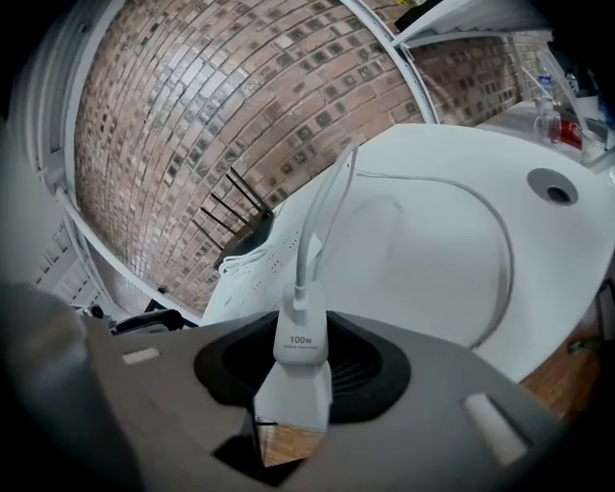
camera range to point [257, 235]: 0.38 metres
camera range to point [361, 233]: 0.18 metres
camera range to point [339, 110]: 0.36 metres
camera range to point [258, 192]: 0.54 metres
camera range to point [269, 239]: 0.38 metres
